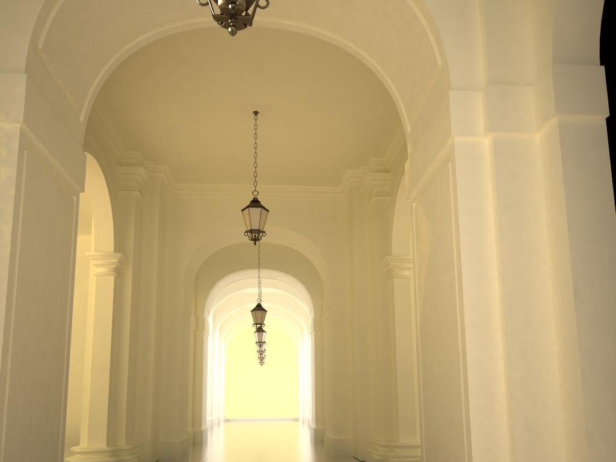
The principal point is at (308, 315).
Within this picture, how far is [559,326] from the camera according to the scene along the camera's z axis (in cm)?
418

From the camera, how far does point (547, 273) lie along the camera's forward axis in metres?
4.32

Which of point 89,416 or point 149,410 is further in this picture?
point 149,410

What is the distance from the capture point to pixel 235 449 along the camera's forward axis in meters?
14.5

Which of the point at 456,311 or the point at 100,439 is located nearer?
the point at 456,311

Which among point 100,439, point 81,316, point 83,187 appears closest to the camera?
point 83,187

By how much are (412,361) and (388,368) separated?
557 mm

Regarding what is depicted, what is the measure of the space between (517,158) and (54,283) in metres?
4.32

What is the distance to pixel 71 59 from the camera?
5112mm

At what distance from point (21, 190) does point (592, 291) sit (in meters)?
4.60

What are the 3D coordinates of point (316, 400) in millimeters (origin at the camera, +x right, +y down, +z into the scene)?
(262, 2771, 16993)

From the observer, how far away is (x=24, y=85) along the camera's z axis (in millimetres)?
4275

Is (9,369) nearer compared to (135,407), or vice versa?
(9,369)

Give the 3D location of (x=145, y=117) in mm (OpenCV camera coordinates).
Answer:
(-3036, -3709, 9866)

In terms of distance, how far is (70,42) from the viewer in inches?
197

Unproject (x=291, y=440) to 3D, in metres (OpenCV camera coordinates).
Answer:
(-0.54, 4.11, 17.26)

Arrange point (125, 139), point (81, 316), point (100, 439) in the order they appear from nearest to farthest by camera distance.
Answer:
1. point (100, 439)
2. point (125, 139)
3. point (81, 316)

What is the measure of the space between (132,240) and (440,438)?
326 inches

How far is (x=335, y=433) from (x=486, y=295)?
866cm

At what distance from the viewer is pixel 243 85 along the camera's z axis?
351 inches

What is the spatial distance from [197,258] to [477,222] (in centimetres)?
1007

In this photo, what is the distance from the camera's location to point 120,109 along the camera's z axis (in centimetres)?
959

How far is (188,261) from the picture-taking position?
12.9m
